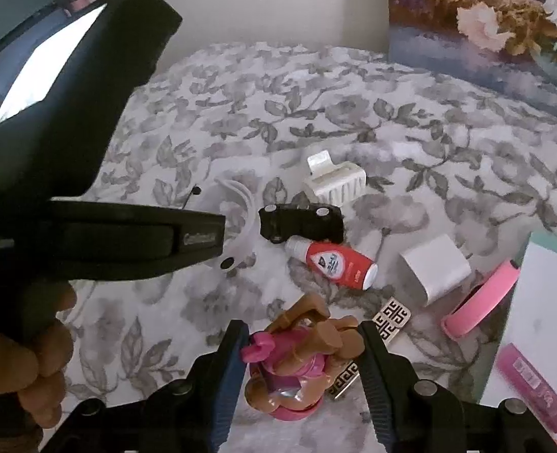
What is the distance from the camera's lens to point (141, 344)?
0.24m

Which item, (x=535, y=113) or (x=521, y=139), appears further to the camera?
(x=535, y=113)

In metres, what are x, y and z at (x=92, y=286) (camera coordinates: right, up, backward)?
(-0.204, -0.062, -0.294)

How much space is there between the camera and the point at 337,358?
9.8 cm

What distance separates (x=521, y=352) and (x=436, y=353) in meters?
0.07

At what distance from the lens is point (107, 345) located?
248 mm

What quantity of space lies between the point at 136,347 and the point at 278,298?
0.441 feet

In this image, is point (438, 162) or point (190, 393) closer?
point (190, 393)

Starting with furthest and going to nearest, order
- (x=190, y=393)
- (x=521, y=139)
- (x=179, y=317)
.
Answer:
(x=521, y=139)
(x=179, y=317)
(x=190, y=393)

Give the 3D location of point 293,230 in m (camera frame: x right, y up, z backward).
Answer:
(0.012, -0.004, -0.256)

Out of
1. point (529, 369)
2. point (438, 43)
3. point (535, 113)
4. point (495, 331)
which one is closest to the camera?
point (529, 369)

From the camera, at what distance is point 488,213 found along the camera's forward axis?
0.24 metres

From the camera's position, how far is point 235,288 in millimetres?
255

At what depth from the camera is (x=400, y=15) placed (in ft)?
1.23

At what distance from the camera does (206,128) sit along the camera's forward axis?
16.62 inches

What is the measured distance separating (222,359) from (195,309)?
0.568 ft

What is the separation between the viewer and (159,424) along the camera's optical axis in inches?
2.33

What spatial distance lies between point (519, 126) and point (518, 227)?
174 mm

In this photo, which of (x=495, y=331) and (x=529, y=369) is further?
(x=495, y=331)

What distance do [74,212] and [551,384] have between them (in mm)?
276

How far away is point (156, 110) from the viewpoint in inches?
20.30

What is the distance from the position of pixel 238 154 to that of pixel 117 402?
291mm

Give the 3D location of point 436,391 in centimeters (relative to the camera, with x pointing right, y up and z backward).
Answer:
(4.0, -4.2, -6.5)
